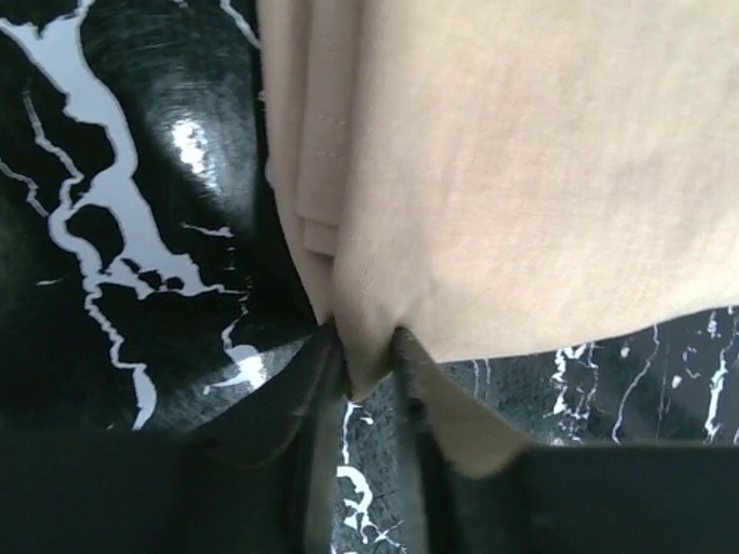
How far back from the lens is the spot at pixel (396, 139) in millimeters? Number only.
126
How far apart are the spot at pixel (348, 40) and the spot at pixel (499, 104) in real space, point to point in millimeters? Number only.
39
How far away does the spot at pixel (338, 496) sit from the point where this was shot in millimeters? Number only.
181
